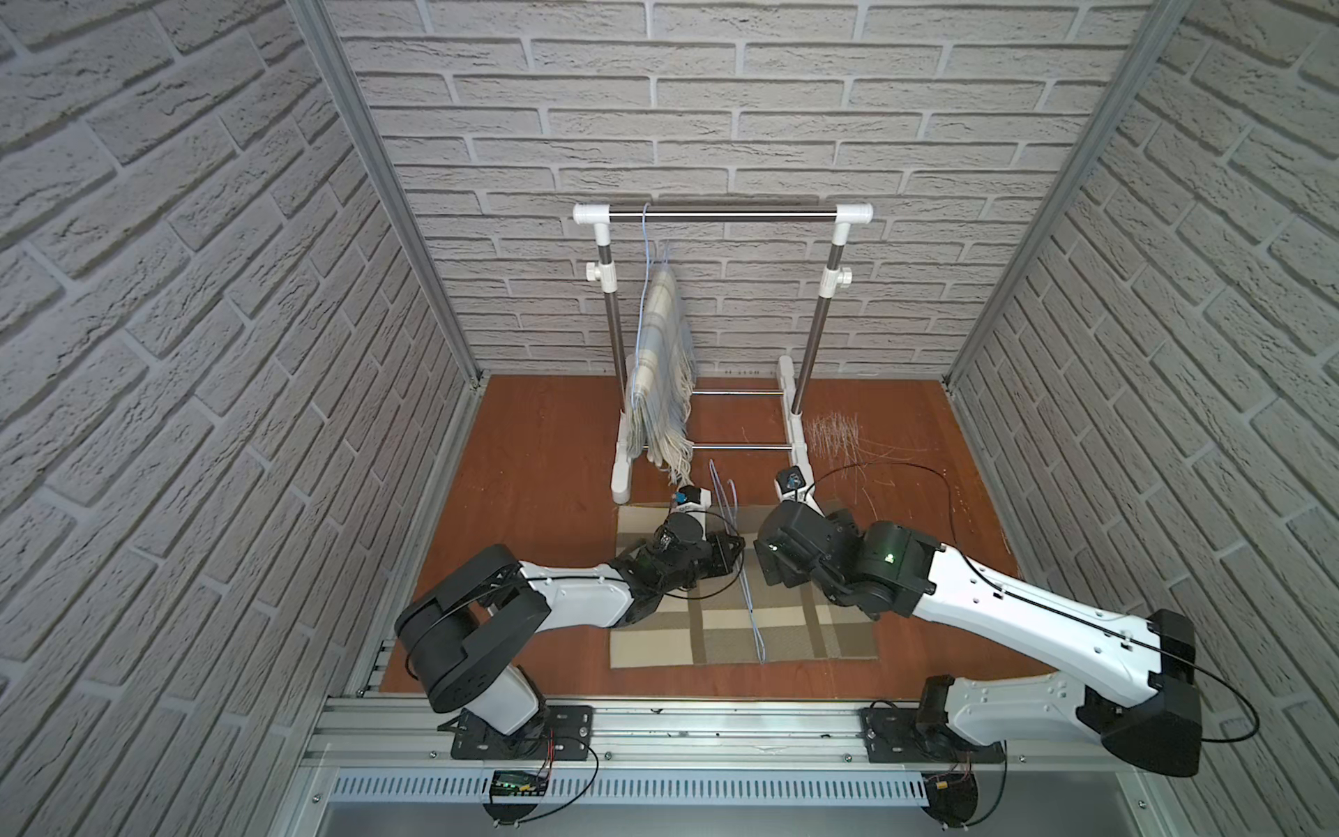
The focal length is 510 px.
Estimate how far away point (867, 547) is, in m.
0.51
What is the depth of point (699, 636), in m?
0.84
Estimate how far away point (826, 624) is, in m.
0.85
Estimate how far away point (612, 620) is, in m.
0.63
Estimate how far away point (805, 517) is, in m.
0.54
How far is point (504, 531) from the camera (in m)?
0.96
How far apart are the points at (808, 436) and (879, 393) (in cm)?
24.4
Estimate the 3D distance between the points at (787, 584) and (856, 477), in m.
0.47
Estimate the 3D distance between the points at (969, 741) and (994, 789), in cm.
17.5
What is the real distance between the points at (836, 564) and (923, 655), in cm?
46.2
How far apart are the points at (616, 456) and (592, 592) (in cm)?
48.5
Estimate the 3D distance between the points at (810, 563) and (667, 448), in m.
0.47
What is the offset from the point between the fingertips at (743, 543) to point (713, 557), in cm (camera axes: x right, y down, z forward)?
-5.5, 0.1, -8.7
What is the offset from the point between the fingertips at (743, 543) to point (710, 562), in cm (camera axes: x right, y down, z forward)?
-6.0, 0.7, -9.3
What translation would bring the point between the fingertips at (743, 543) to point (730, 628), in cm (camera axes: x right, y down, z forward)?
-2.2, 14.1, -1.0
